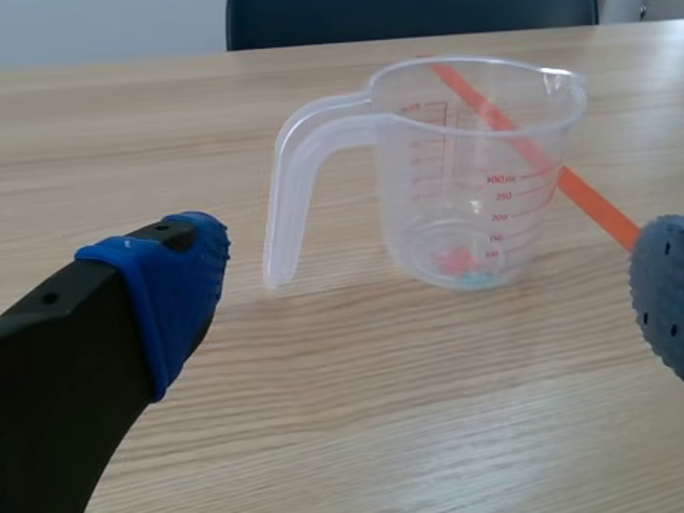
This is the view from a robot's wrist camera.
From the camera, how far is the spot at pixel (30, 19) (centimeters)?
Approx. 113.5 centimeters.
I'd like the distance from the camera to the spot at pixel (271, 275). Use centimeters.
Approx. 26.8 centimeters.
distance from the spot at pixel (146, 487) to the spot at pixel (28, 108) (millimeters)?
Approx. 375 millimeters.
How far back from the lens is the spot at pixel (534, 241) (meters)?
Approx. 0.264 meters.
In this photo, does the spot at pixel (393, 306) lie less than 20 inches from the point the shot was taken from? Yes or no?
Yes.
